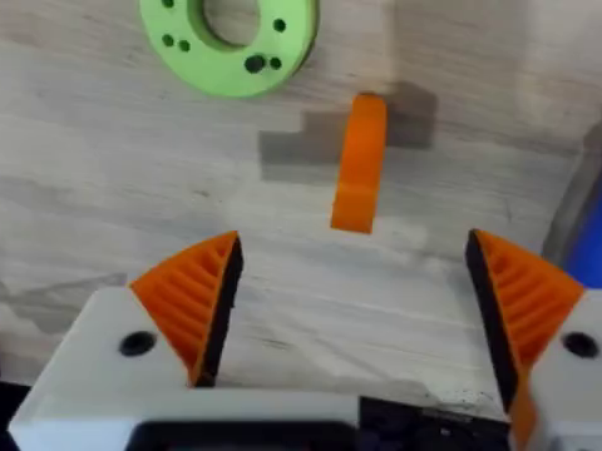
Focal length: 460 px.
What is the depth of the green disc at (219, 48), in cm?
24.5
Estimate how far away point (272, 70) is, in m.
0.244
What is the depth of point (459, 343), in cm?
35.9
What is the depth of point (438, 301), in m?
0.339
